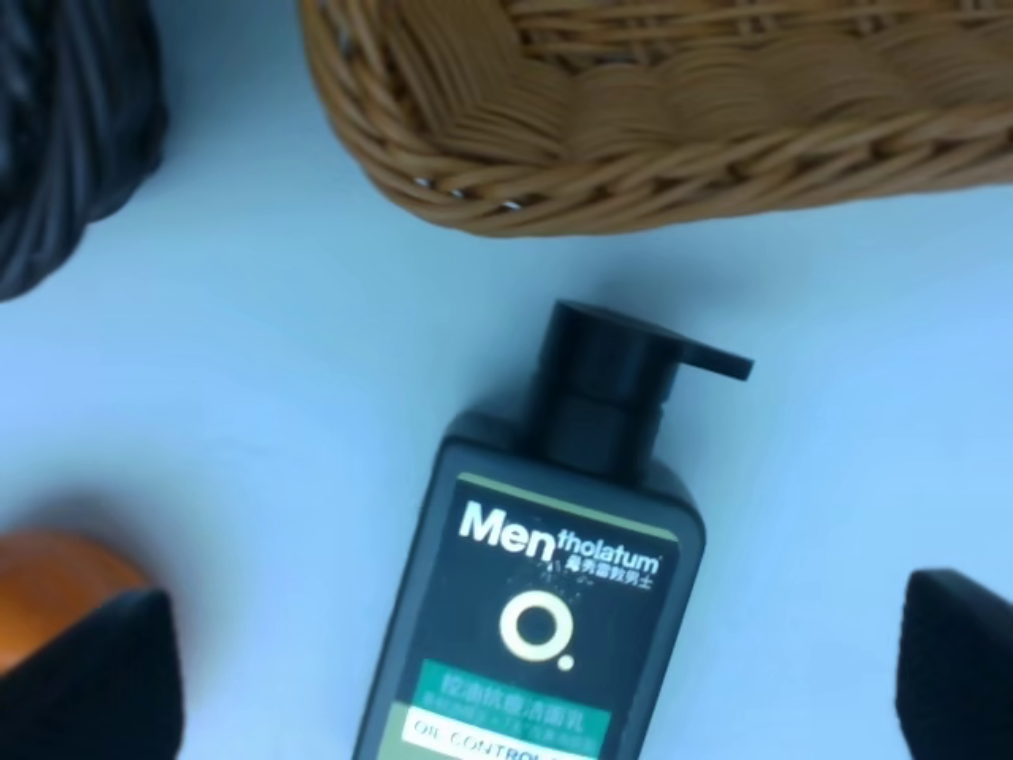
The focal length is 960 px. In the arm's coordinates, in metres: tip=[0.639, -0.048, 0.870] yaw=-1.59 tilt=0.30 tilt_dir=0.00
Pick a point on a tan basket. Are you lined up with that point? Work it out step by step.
Tan basket: at (665, 111)
Where the gripper would land: (510, 479)
Error right in the picture ~ 0.030 m
Error up in the picture ~ 0.078 m
Picture right, in the arm's axes = (cos(yaw), sin(yaw)) = (cos(-1.59), sin(-1.59)) = (-0.019, -1.000)
Picture up, in the arm's axes = (-sin(yaw), cos(yaw)) = (1.000, -0.019)
Move = error right * picture right + error up * picture up = 0.030 * (-0.019, -1.000) + 0.078 * (1.000, -0.019) = (0.077, -0.031) m
New position = tip + move = (0.639, -0.048) + (0.077, -0.031) = (0.716, -0.079) m
Distance to move = sqrt(0.077**2 + (-0.031)**2) = 0.083 m
Lined up (within 0.02 m)? 0.083 >= 0.02, so no
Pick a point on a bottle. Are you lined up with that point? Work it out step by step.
Bottle: at (546, 619)
Where the gripper would land: (510, 479)
Error right in the picture ~ 0.008 m
Error up in the picture ~ -0.031 m
Picture right, in the arm's axes = (cos(yaw), sin(yaw)) = (cos(-1.59), sin(-1.59)) = (-0.019, -1.000)
Picture up, in the arm's axes = (-sin(yaw), cos(yaw)) = (1.000, -0.019)
Move = error right * picture right + error up * picture up = 0.008 * (-0.019, -1.000) + (-0.031) * (1.000, -0.019) = (-0.031, -0.007) m
New position = tip + move = (0.639, -0.048) + (-0.031, -0.007) = (0.608, -0.055) m
Distance to move = sqrt((-0.031)**2 + (-0.007)**2) = 0.032 m
Lined up (within 0.02 m)? 0.032 >= 0.02, so no
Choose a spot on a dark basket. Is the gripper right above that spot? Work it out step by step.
Dark basket: at (64, 143)
Where the gripper would land: (510, 479)
Error right in the picture ~ -0.066 m
Error up in the picture ~ 0.062 m
Picture right, in the arm's axes = (cos(yaw), sin(yaw)) = (cos(-1.59), sin(-1.59)) = (-0.019, -1.000)
Picture up, in the arm's axes = (-sin(yaw), cos(yaw)) = (1.000, -0.019)
Move = error right * picture right + error up * picture up = -0.066 * (-0.019, -1.000) + 0.062 * (1.000, -0.019) = (0.063, 0.065) m
New position = tip + move = (0.639, -0.048) + (0.063, 0.065) = (0.702, 0.017) m
Distance to move = sqrt(0.063**2 + 0.065**2) = 0.091 m
Lined up (within 0.02 m)? 0.091 >= 0.02, so no
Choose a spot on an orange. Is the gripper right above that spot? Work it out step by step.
Orange: at (48, 594)
Where the gripper would land: (510, 479)
Error right in the picture ~ -0.104 m
Error up in the picture ~ -0.029 m
Picture right, in the arm's axes = (cos(yaw), sin(yaw)) = (cos(-1.59), sin(-1.59)) = (-0.019, -1.000)
Picture up, in the arm's axes = (-sin(yaw), cos(yaw)) = (1.000, -0.019)
Move = error right * picture right + error up * picture up = -0.104 * (-0.019, -1.000) + (-0.029) * (1.000, -0.019) = (-0.027, 0.105) m
New position = tip + move = (0.639, -0.048) + (-0.027, 0.105) = (0.612, 0.057) m
Distance to move = sqrt((-0.027)**2 + 0.105**2) = 0.108 m
Lined up (within 0.02 m)? 0.108 >= 0.02, so no
